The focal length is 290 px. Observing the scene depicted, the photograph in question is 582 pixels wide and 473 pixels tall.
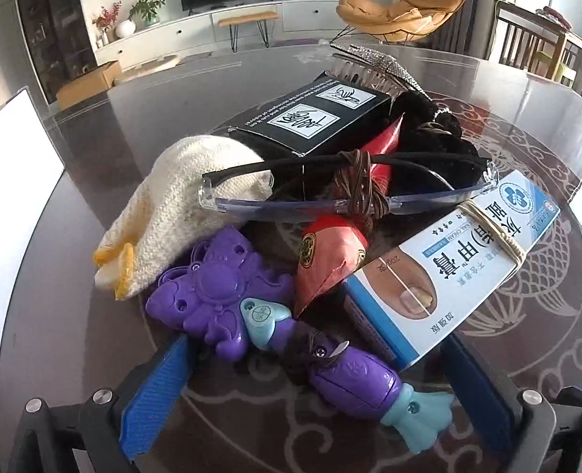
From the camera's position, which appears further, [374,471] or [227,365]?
[227,365]

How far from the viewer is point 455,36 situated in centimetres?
188.7

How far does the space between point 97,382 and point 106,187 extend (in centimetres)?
15.4

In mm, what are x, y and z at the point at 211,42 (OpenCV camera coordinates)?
(-744, -1713, 2108)

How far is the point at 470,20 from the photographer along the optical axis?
5.462ft

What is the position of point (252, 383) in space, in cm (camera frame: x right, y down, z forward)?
(-1.7, 6.0, 10.8)

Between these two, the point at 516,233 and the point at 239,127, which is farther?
the point at 239,127

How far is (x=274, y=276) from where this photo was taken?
0.118m

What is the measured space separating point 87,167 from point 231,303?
9.05 inches

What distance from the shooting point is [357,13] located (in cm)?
148.0

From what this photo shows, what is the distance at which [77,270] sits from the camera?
0.152m

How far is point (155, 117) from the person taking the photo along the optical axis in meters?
0.271

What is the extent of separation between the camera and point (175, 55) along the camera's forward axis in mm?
2125

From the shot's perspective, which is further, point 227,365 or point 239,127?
point 239,127

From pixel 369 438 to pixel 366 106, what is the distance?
0.615 feet

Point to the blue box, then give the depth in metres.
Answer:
(456, 263), 0.102 metres

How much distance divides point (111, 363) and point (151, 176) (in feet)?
0.311

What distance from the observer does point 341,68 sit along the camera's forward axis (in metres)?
0.211

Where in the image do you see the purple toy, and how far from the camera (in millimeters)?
(277, 329), 100 millimeters
